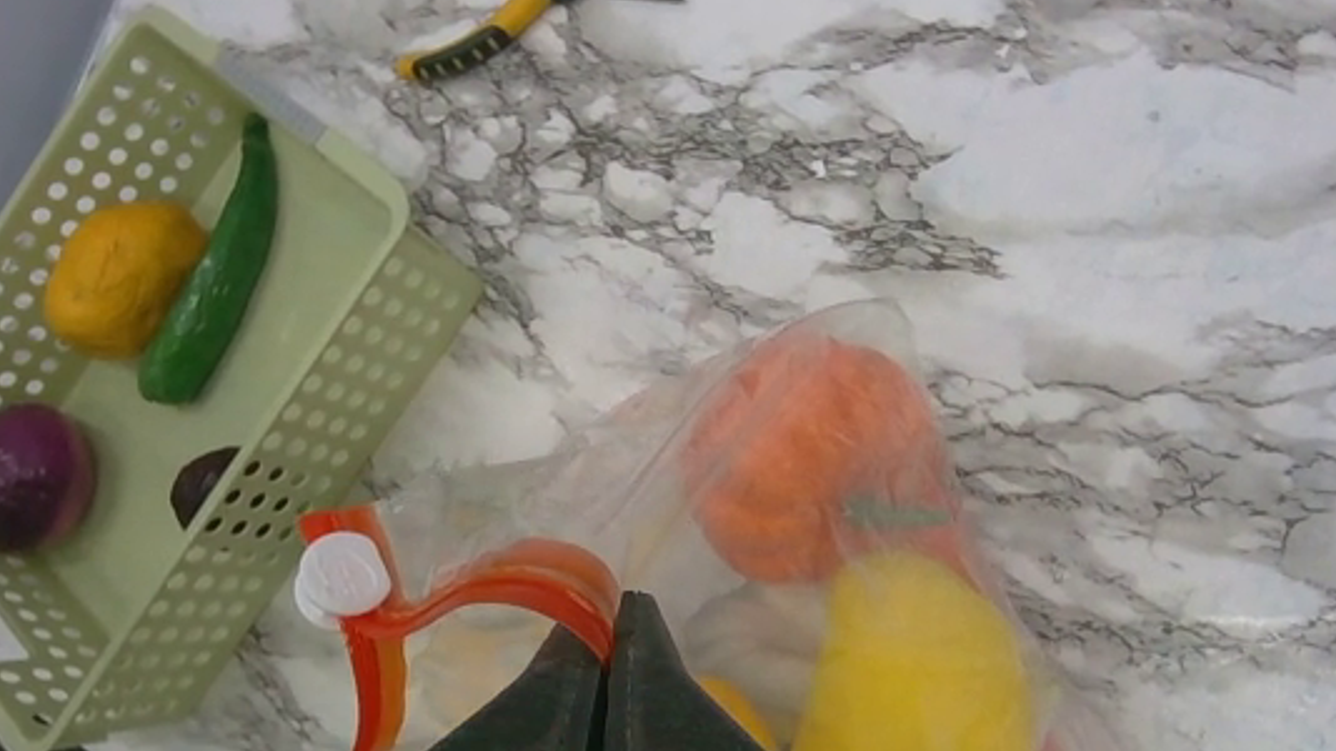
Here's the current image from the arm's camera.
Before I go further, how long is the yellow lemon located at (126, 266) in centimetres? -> approximately 8.4 cm
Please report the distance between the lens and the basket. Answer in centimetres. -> approximately 42.0 cm
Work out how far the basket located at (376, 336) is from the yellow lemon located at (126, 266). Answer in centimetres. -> approximately 15.6 cm
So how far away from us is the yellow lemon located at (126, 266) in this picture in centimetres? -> approximately 47.5 cm
